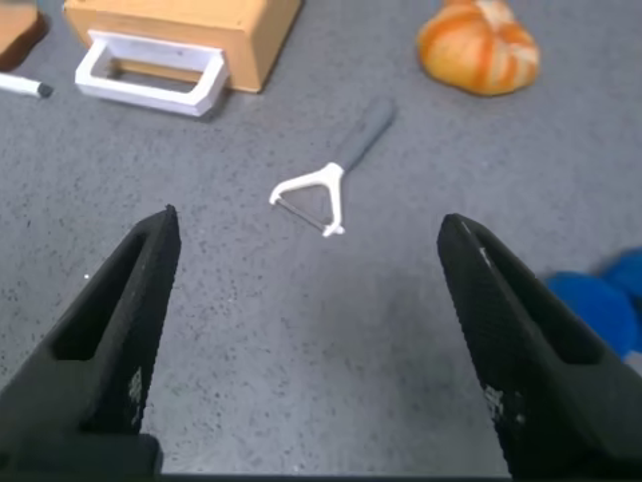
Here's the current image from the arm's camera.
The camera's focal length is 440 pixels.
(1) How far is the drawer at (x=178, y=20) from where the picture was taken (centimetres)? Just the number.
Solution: 37.0
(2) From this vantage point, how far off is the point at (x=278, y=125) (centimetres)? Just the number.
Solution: 41.5
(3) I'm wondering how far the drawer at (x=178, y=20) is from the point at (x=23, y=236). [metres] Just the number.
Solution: 0.243
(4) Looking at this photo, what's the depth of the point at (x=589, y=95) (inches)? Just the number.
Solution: 16.2
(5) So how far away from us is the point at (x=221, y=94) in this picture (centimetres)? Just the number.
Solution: 43.5
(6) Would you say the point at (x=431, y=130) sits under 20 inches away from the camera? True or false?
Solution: true
